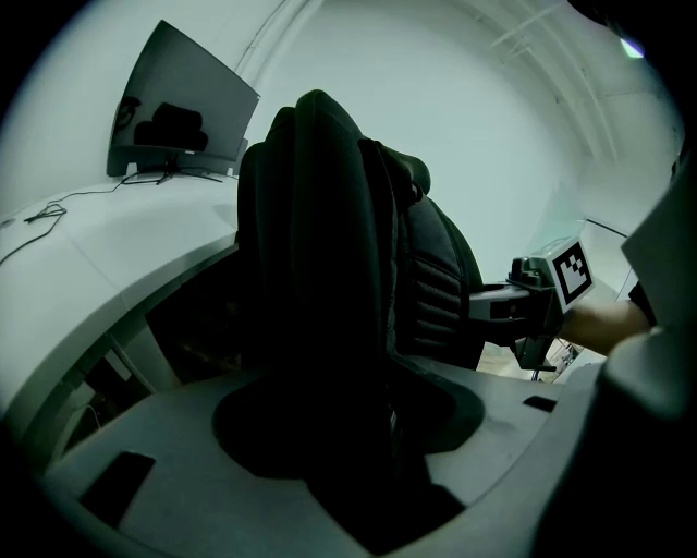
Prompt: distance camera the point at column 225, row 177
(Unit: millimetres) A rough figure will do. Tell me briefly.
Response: 766mm.

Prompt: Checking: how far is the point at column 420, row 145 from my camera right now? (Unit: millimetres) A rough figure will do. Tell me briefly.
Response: I'd say 1067mm.

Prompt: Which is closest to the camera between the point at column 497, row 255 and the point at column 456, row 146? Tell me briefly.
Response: The point at column 456, row 146 is in front.

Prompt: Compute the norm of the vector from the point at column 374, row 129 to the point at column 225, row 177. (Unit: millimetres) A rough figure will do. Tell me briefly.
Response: It's about 1102mm.

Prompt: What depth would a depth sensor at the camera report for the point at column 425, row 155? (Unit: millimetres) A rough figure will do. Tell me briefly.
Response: The depth is 1107mm.

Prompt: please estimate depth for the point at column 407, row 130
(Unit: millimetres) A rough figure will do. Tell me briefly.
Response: It's roughly 1006mm from the lens.

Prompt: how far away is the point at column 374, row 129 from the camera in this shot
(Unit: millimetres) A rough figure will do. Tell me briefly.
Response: It's 998mm away.

